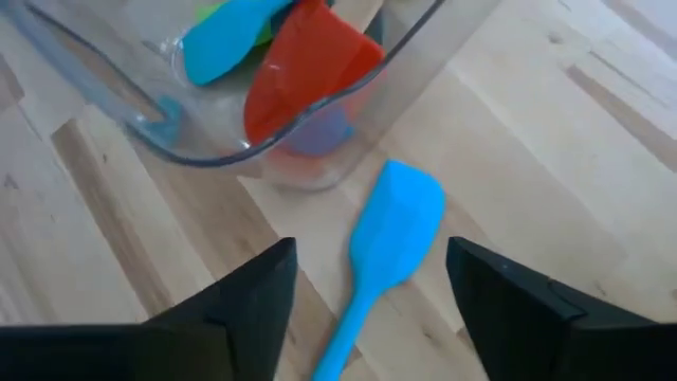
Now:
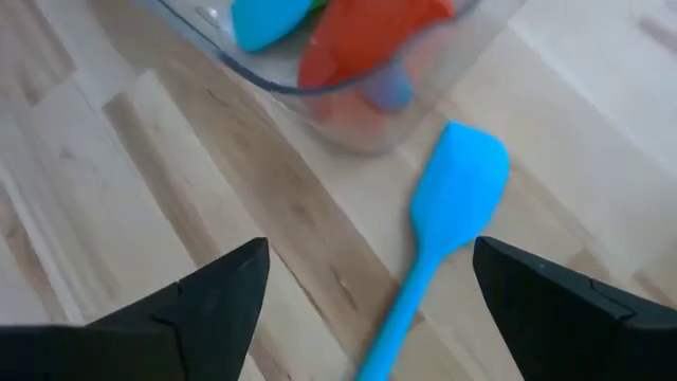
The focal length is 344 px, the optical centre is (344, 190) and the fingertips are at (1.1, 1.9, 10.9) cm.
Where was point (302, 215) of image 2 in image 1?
[245, 248]
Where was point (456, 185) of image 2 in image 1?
[393, 223]
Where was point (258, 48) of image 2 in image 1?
[207, 81]
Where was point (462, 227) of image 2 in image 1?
[398, 263]
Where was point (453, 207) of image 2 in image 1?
[389, 245]
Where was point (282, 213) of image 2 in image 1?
[226, 246]
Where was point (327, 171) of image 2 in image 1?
[272, 207]
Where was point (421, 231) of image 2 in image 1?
[359, 267]
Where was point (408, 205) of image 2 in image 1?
[349, 242]
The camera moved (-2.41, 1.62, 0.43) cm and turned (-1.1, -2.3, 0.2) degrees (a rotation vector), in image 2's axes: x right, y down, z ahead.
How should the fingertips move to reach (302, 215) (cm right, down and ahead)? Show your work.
Match in image 1: (245, 248)
Lens distortion: small
Without the rotation = (245, 248) rotated by (1.1, 2.3, -0.2) degrees = (260, 241)
Shift in x = 260 - 302 = -42 px
Pixels from centre = 260 - 344 = -84 px
Depth = (focal length * move right - pixels from centre * move ahead) / shift = (344 * (-2.41) - (-84) * 0.43) / (-42) = (-829.04 - (-36.12)) / (-42) = -792.92 / (-42) = 18.9 cm
Right of the camera = (x - centre x) * depth / focal length = (302 - 344) * 18.9 / 344 = -2.3 cm
Down from the camera = (y - centre y) * depth / focal length = (215 - 190) * 18.9 / 344 = 1.4 cm
Offset = (right, down, depth) - fingertips = (-2.3, 1.4, 18.9) - (1.1, 1.9, 10.9) = (-3.4, -0.5, 8.0) cm
Between the fingers? no
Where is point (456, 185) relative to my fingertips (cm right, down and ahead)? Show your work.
Match in image 1: (393, 223)
Lens distortion: small
Without the rotation = (393, 223) rotated by (1.1, 2.3, -0.2) degrees = (407, 216)
Shift in x = 407 - 456 = -49 px
Pixels from centre = 407 - 344 = 63 px
Depth = (focal length * move right - pixels from centre * move ahead) / shift = (344 * (-2.41) - 63 * 0.43) / (-49) = (-829.04 - 27.09) / (-49) = -856.13 / (-49) = 17.5 cm
Right of the camera = (x - centre x) * depth / focal length = (456 - 344) * 17.5 / 344 = 5.7 cm
Down from the camera = (y - centre y) * depth / focal length = (185 - 190) * 17.5 / 344 = -0.3 cm
Offset = (right, down, depth) - fingertips = (5.7, -0.3, 17.5) - (1.1, 1.9, 10.9) = (4.6, -2.2, 6.6) cm
Between the fingers? no
